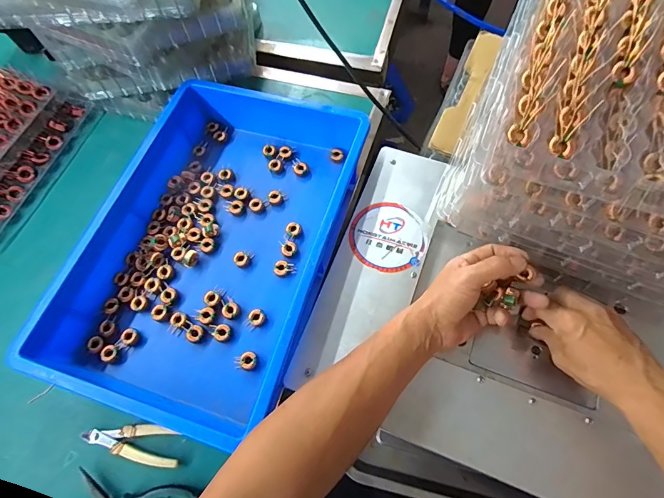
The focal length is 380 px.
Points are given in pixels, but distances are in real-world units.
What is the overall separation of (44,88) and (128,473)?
1.885 feet

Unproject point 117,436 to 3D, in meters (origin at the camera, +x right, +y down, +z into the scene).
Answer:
(-0.244, 0.214, 0.429)

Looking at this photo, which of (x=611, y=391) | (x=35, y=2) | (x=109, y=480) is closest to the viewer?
(x=611, y=391)

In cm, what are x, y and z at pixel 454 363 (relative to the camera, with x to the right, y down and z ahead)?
(13.7, 12.8, 42.1)

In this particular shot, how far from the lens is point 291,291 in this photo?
487mm

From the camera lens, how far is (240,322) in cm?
47.1

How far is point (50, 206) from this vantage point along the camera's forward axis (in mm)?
576

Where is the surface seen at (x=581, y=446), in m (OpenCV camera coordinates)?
(0.263, 0.208, 0.396)

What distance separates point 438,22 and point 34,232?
1776mm

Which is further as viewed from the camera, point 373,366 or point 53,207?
point 53,207

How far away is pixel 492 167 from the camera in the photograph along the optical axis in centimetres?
36.4

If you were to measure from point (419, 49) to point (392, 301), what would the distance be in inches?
66.63

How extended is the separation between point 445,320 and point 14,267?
0.591m

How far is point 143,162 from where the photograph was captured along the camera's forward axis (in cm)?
50.8

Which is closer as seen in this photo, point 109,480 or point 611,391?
point 611,391

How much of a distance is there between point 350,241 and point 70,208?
0.451 meters

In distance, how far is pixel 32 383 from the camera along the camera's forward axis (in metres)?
0.464

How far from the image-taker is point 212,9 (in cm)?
56.9

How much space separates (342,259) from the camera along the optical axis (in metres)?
0.470

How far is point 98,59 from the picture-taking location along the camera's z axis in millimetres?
577

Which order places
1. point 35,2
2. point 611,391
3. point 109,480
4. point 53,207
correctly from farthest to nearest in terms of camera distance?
point 53,207 > point 35,2 > point 109,480 > point 611,391

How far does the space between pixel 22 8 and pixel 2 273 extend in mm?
360

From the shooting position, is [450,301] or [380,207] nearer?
[450,301]
